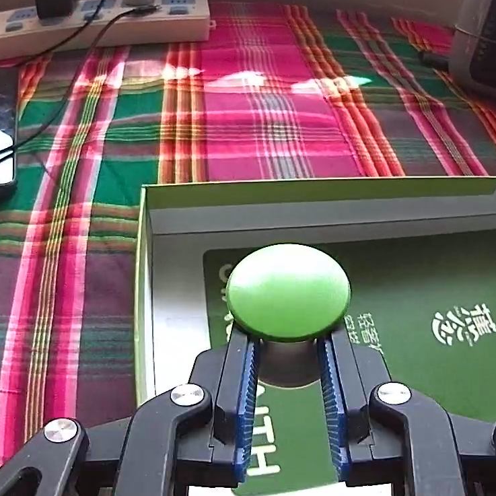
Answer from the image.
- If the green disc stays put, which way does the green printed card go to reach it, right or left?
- Left.
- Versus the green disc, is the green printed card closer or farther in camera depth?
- Farther.
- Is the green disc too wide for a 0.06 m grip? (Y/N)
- N.
